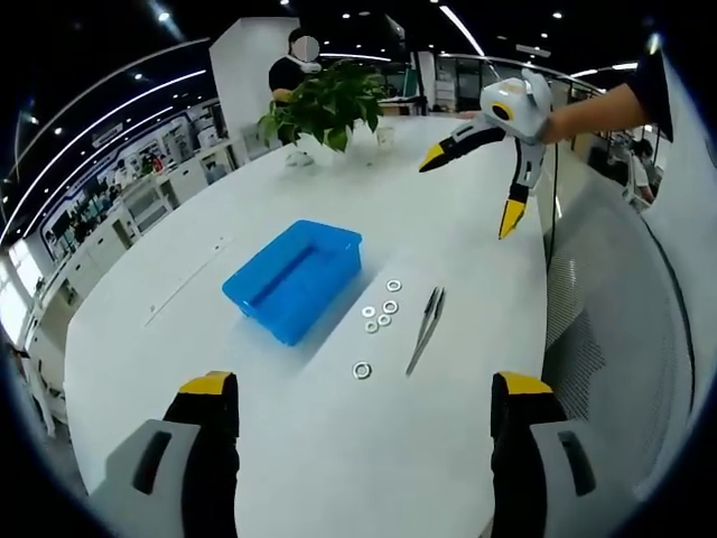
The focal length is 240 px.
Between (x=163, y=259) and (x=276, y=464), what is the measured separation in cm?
57.7

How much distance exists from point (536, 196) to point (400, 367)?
0.52m

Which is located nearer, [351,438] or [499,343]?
[351,438]

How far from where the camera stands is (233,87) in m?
2.35

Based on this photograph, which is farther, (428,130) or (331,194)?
(428,130)

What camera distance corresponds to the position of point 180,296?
34.5cm

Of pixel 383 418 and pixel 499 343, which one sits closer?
pixel 383 418

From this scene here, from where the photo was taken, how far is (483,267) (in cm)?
30.8

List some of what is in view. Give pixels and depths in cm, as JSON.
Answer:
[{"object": "blue container", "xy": [295, 277], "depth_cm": 33.9}]

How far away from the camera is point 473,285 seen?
28.8 cm

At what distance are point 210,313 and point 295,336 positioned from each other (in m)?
0.17

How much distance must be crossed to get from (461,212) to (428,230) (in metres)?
0.10

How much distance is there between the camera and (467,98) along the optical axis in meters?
4.41

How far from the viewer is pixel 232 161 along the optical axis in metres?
2.80

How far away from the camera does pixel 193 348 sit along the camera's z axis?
26.2 cm

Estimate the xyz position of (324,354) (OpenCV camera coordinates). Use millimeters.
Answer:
(-42, 94, 246)

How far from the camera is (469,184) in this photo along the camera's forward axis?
506 mm

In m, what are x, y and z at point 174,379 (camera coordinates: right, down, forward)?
(-0.262, 0.153, 0.223)
